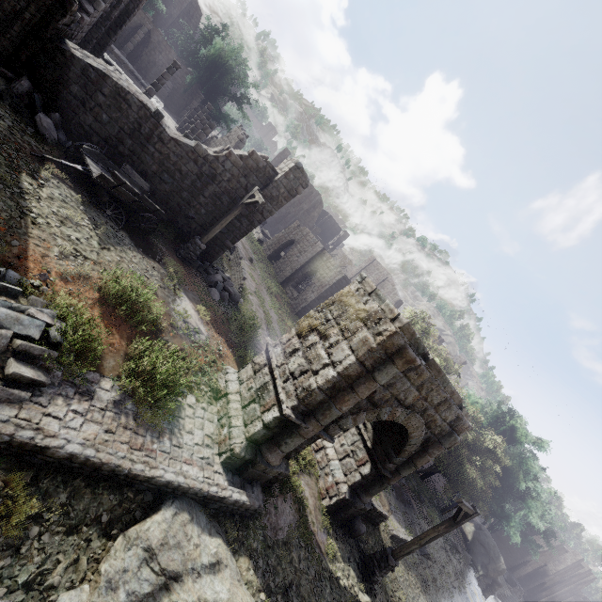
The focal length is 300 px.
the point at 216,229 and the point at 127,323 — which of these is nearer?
the point at 127,323

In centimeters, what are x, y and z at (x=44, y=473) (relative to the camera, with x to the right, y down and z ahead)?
(-431, 290, 506)

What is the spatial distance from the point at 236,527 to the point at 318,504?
14.4ft

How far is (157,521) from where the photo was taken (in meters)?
5.88

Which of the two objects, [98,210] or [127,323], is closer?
[127,323]

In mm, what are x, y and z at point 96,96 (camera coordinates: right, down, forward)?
(-7593, -7593, 11172)

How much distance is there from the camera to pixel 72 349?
6.14 m

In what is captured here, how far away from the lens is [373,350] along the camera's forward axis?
7422 millimetres

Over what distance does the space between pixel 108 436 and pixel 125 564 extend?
85.0 inches

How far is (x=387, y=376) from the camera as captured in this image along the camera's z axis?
7742 mm

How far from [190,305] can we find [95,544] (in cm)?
761

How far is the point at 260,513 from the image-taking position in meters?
8.55

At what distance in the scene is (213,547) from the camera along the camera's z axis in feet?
21.6

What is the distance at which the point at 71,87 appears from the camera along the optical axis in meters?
10.8

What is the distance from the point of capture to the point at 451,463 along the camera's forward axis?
2116cm

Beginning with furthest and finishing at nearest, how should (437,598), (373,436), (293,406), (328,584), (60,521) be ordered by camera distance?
1. (437,598)
2. (373,436)
3. (328,584)
4. (293,406)
5. (60,521)

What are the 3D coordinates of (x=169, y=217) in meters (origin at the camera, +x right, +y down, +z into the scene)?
(-6.36, -4.04, 14.59)

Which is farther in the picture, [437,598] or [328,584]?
[437,598]

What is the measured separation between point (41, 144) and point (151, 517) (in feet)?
37.5

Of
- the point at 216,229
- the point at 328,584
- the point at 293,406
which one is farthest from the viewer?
the point at 216,229

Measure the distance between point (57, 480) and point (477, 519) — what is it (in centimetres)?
7880

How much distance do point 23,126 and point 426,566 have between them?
2933 cm

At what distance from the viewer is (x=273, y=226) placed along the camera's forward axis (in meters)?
58.2
